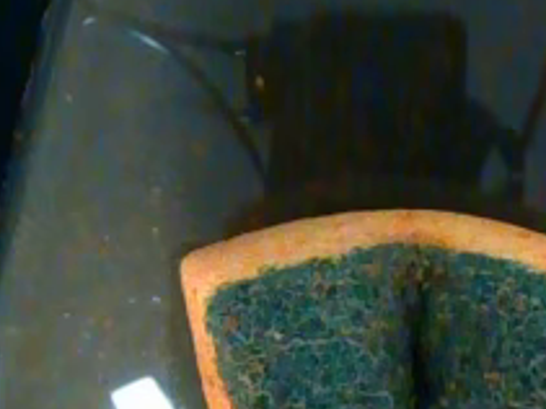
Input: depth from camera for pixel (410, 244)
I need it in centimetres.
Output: Around 9.1 cm.
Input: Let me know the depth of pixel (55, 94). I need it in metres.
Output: Approximately 0.120 m.
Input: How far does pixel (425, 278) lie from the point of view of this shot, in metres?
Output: I'd estimate 0.089 m.
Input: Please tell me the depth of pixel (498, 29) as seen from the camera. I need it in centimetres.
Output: Roughly 11.4 cm.
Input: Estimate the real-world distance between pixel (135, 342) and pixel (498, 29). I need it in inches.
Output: The distance is about 2.6 in.
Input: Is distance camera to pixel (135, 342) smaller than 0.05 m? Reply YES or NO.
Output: NO.
